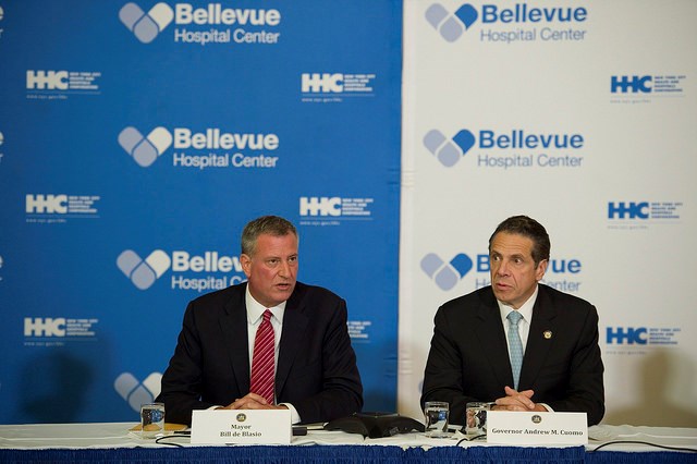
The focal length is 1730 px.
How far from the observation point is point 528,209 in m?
9.84

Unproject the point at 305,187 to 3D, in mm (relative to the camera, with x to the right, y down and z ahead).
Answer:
(-245, -252, 9867)

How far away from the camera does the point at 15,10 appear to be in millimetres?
9953

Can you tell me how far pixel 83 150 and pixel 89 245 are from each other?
55 cm

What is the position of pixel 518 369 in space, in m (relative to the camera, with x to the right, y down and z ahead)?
(0.70, 0.56, 7.06)

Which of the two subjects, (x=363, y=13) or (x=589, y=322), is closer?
(x=589, y=322)

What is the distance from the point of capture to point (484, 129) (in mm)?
9883

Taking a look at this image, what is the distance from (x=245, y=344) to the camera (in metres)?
7.06

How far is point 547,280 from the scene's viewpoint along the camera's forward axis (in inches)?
384

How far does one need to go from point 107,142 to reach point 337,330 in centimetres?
309

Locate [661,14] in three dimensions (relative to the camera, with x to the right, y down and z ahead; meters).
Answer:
(1.78, -1.23, 9.80)

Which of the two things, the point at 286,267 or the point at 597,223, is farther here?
the point at 597,223

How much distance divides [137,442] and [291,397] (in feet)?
5.70

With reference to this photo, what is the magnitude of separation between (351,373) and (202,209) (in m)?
2.98

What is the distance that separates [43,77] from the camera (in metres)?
9.95

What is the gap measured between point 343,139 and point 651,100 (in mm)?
1761

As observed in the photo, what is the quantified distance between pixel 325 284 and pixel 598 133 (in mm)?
1775

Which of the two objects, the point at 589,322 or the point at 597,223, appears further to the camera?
the point at 597,223

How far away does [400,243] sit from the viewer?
388 inches

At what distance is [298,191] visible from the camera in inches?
388

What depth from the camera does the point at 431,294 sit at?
984 centimetres
